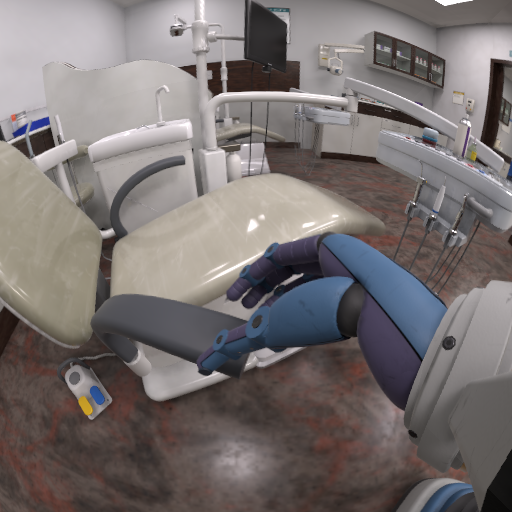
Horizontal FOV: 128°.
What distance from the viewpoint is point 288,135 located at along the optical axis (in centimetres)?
313.2

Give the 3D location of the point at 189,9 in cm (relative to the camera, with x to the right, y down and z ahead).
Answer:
(-93.9, -348.1, 176.9)

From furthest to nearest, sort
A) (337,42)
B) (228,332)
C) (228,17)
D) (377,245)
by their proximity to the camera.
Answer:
(337,42)
(228,17)
(377,245)
(228,332)

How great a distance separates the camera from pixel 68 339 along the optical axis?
33.3 centimetres

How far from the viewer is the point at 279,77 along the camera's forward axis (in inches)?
100.38

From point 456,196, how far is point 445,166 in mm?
83

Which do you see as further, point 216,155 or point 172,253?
point 216,155

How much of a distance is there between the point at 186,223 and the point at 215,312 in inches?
19.46

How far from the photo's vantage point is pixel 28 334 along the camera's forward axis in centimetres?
74.9

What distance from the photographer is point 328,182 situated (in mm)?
2104

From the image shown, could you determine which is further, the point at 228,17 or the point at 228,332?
the point at 228,17

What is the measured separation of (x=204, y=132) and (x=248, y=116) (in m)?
2.405

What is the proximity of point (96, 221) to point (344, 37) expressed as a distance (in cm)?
389.2

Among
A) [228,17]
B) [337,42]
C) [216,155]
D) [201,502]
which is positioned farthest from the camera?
[337,42]

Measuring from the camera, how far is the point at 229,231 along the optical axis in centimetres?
58.5

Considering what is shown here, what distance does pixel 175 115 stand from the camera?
1.042 meters

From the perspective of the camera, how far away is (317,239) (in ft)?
0.458

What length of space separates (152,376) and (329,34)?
4.105m

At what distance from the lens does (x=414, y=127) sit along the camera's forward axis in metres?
2.394

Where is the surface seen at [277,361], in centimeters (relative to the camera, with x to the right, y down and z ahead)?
(7.7, 38.0, 76.4)

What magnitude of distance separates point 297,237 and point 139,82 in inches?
48.24

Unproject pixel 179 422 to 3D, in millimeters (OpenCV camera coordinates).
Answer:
(-250, 544, 582)

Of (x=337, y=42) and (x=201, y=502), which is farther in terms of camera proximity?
(x=337, y=42)
